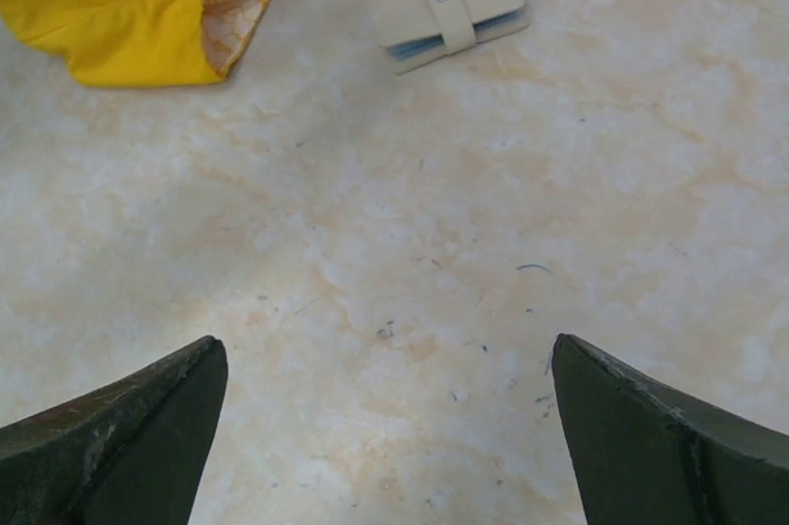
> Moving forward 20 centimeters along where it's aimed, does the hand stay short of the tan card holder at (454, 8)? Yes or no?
Yes.
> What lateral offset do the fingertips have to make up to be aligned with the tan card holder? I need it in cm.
Right 4.0 centimeters.
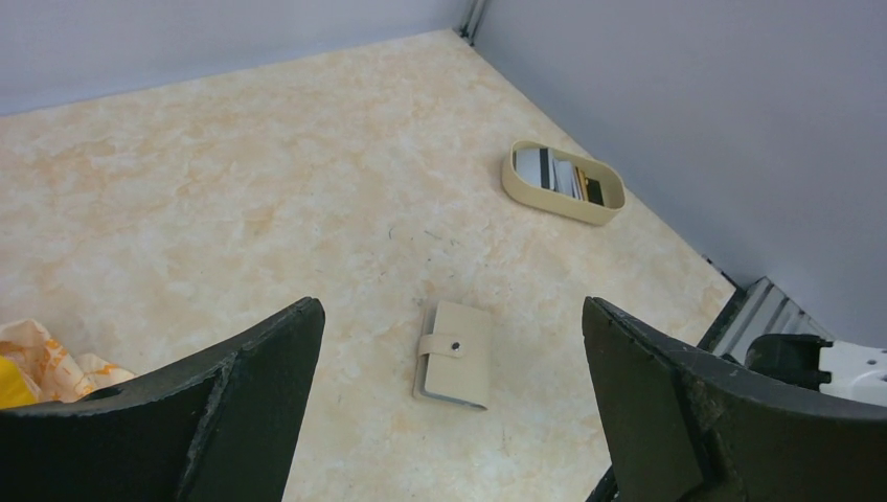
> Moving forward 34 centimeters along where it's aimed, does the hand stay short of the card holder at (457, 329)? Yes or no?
No.
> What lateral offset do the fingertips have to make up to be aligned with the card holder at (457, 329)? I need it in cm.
Right 0.7 centimeters.
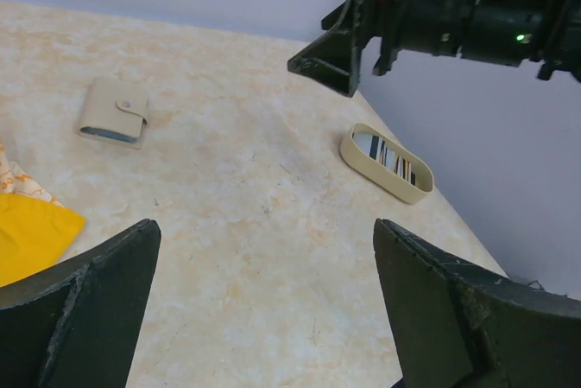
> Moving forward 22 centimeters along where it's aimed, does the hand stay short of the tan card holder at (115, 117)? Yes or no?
Yes.
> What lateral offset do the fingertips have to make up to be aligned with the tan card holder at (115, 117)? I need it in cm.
Left 19.4 centimeters.
